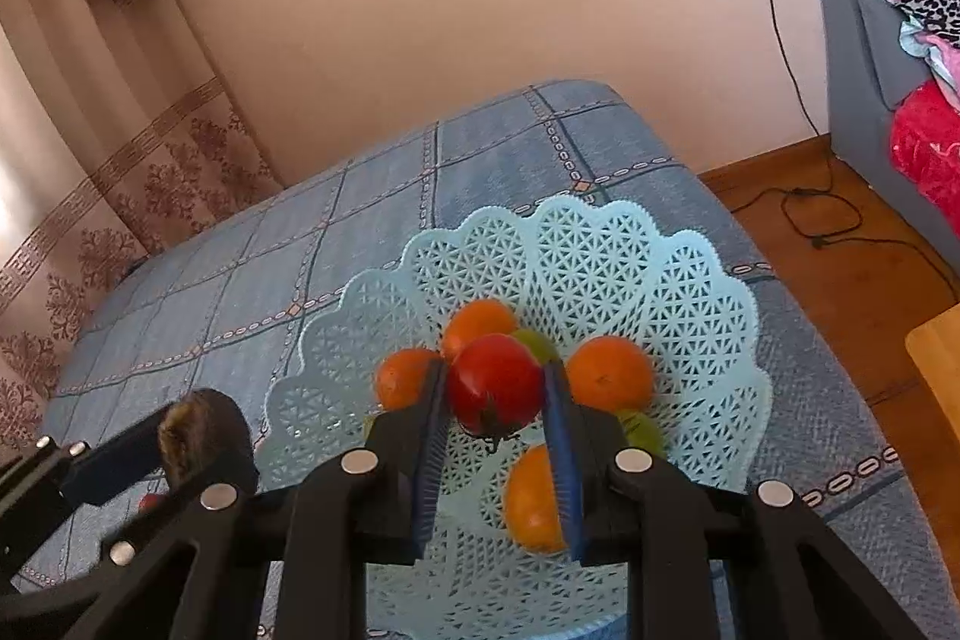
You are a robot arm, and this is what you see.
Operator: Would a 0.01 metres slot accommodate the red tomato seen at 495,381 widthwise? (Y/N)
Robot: N
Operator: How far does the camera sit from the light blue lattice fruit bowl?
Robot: 0.242 metres
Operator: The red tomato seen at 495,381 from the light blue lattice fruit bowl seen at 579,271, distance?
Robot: 0.141 metres
